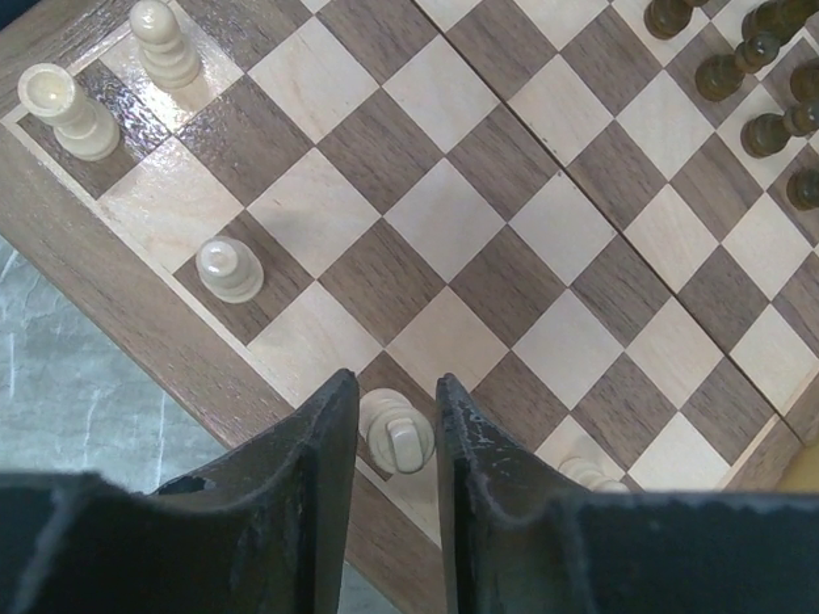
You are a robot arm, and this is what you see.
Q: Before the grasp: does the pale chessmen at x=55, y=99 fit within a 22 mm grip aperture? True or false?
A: true
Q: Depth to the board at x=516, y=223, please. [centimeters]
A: 19.3 cm
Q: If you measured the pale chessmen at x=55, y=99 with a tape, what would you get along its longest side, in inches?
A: 1.2 in
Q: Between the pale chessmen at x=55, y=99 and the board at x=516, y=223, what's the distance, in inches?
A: 5.3 in
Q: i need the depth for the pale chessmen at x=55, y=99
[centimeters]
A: 13.7 cm
